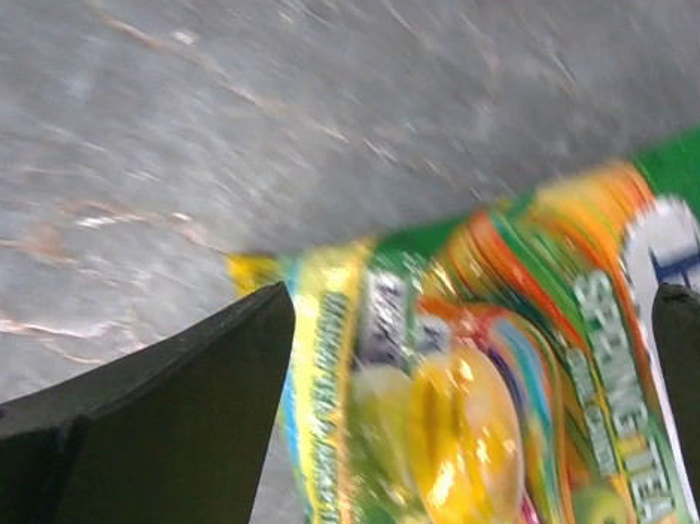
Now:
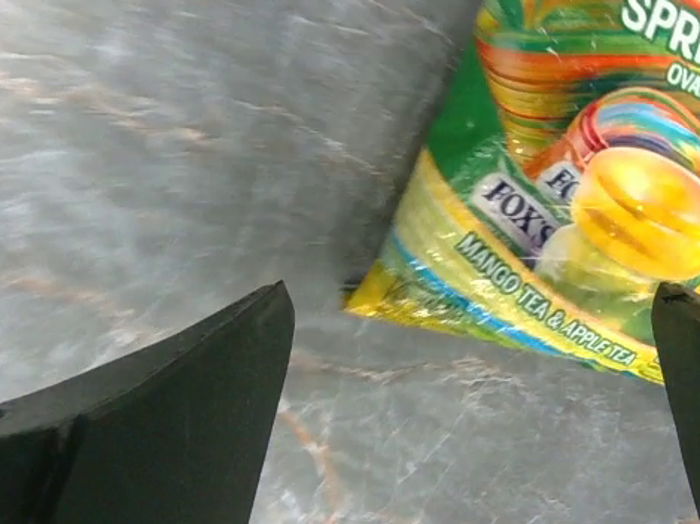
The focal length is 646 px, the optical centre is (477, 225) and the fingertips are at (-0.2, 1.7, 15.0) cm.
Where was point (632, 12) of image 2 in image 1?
[587, 286]
